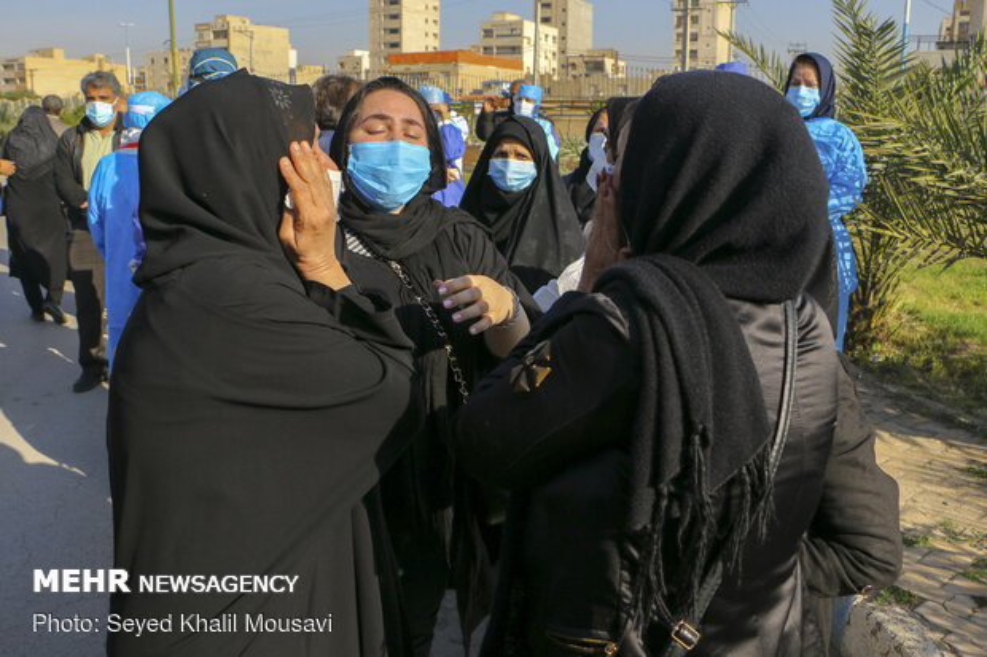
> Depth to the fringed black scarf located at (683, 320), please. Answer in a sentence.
Its depth is about 173 cm.
